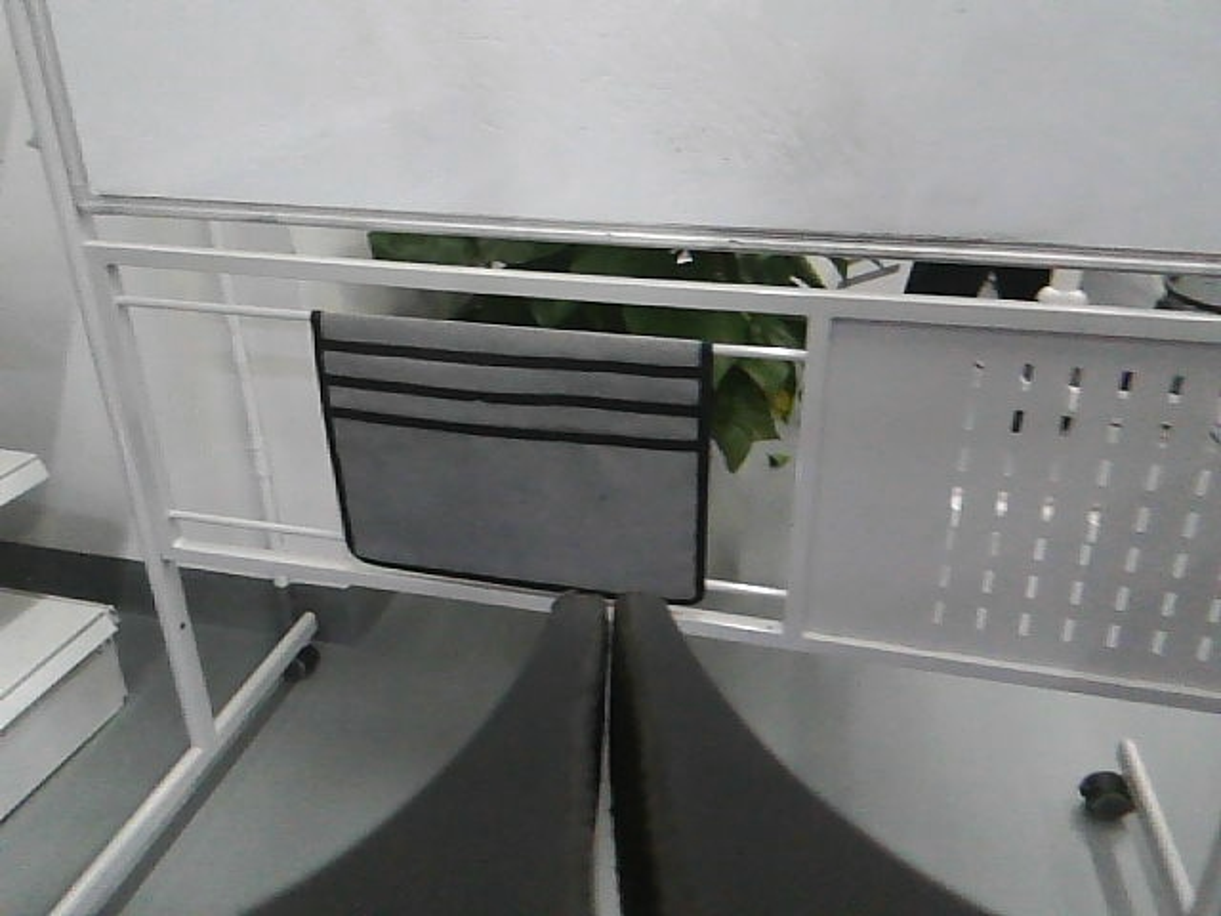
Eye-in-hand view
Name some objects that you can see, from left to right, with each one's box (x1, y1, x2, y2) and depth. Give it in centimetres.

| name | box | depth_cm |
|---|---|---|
| white drawer unit | [0, 590, 126, 821] | 118.5 |
| white metal rack | [6, 0, 1221, 916] | 85.4 |
| white pegboard | [805, 319, 1221, 695] | 84.7 |

